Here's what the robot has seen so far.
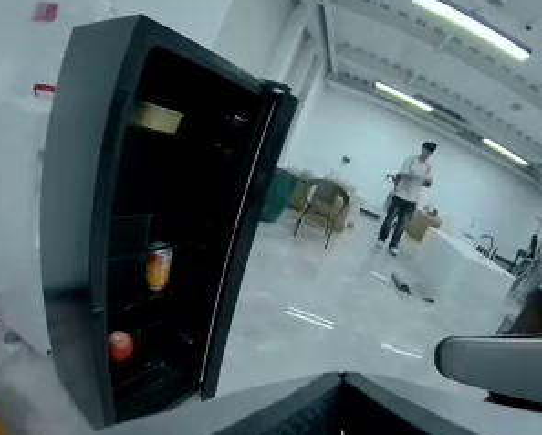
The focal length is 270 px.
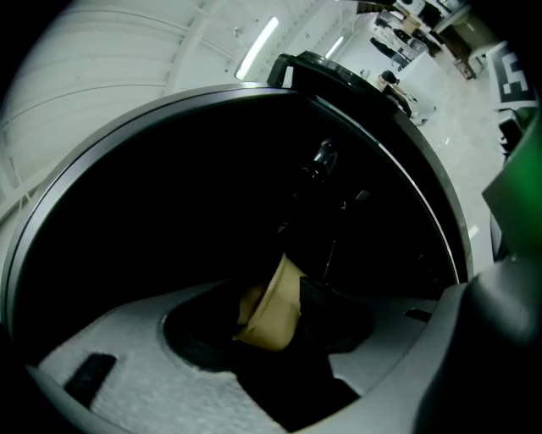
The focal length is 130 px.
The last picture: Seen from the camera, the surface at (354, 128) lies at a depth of 0.12 m.
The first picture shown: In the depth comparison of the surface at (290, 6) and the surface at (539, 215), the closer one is the surface at (290, 6).
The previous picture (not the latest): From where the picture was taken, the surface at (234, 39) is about 2.30 m away.
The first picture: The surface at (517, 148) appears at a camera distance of 3.64 m.
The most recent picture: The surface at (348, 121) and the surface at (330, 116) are 0.02 m apart.
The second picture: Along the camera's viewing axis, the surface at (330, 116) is 0.12 m out.
